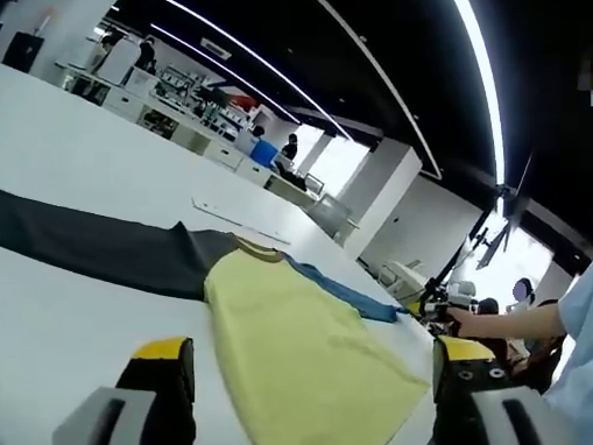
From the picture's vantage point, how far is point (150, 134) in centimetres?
81.2

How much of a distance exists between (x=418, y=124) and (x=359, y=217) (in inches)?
79.05

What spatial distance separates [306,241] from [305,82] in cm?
489.6

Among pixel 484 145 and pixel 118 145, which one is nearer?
pixel 118 145

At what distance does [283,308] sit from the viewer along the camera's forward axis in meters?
0.346

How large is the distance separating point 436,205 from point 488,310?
3806 millimetres

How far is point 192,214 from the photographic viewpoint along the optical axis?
451 mm

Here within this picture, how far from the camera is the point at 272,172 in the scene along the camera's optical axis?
2679 mm

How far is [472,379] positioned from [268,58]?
5.452 meters

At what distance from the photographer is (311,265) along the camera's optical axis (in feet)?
1.919

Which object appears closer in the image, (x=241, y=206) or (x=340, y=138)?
(x=241, y=206)

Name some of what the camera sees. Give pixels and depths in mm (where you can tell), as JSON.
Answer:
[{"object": "white table", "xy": [32, 347]}, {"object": "thin flat white template sheet", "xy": [235, 218], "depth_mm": 585}, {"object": "dark grey sleeve", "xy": [78, 241]}, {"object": "blue sleeve", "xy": [345, 294]}]

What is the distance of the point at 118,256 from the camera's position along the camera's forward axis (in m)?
0.218

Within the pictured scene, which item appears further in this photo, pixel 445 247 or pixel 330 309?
pixel 445 247

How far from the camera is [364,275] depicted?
2.885ft

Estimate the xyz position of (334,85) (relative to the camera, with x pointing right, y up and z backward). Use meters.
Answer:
(0.680, 2.580, -4.059)

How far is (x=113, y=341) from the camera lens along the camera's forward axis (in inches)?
5.37

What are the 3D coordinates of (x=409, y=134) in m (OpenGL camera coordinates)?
(2.048, 1.651, -3.975)
